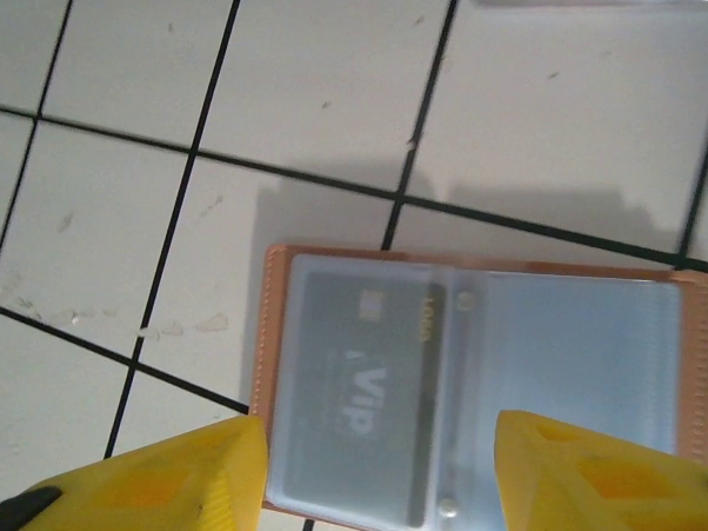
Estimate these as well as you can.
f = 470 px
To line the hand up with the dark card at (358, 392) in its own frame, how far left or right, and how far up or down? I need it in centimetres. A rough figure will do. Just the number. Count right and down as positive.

-1, 5

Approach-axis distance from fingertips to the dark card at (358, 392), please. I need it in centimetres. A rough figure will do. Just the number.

7

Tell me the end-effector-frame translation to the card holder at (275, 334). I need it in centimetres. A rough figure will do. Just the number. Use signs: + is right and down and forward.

-4, 4, 9

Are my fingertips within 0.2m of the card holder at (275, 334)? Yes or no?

Yes

